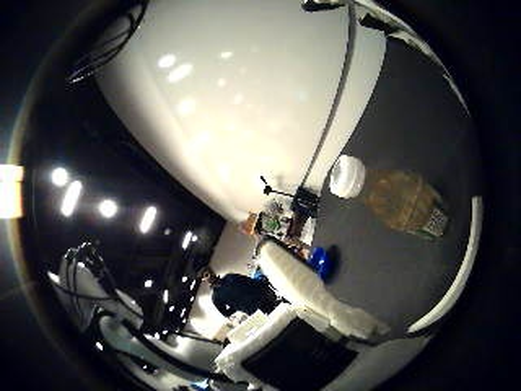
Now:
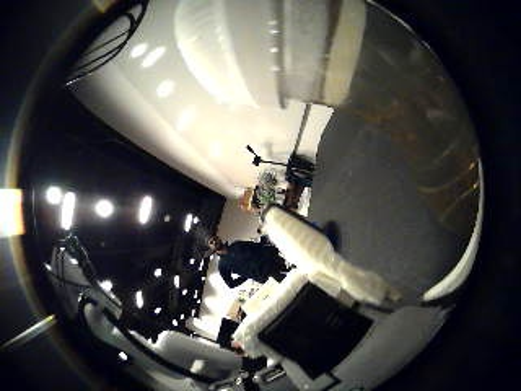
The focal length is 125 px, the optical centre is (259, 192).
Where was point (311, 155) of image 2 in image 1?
[317, 189]
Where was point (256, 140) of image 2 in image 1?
[267, 169]
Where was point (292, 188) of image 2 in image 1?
[296, 217]
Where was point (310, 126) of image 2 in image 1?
[318, 164]
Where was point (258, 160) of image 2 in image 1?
[268, 189]
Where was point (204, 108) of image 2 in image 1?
[227, 137]
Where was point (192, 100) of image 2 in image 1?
[218, 128]
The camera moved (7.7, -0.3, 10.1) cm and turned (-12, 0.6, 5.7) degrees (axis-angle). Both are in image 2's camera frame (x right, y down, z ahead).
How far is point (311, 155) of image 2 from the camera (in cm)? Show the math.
In image 1: (317, 189)
Lens distortion: small
Corrected for the turn = (317, 189) rotated by (12, -0.6, -5.7) degrees = (315, 156)
Disparity in x = 315 - 311 = 4 px, too small to triangulate
Depth by eye: about 107.2 cm
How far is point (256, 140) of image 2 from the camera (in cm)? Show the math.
In image 1: (267, 169)
Lens distortion: small
Corrected for the turn = (267, 169) rotated by (12, -0.6, -5.7) degrees = (262, 140)
Disparity in x = 262 - 256 = 6 px, too small to triangulate
Depth by eye: about 110.3 cm
